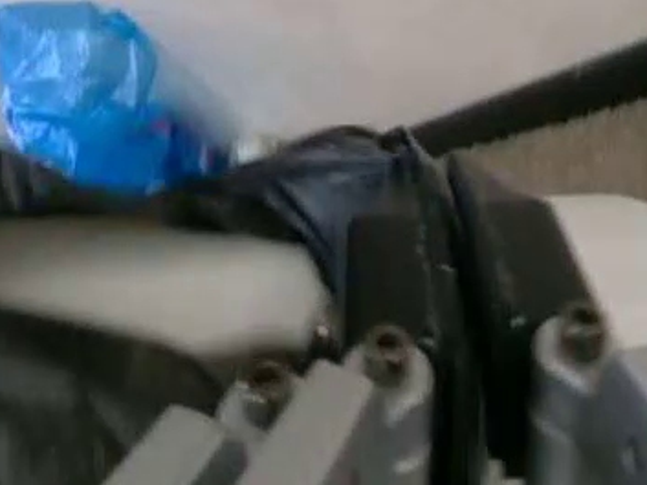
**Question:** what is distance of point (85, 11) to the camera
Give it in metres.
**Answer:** About 0.684 metres.

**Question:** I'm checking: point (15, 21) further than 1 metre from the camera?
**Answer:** No.

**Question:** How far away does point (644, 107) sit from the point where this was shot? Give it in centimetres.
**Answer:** About 50.3 centimetres.

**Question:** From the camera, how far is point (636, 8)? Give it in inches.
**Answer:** About 17.3 inches.

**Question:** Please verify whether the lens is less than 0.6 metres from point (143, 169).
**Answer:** No.

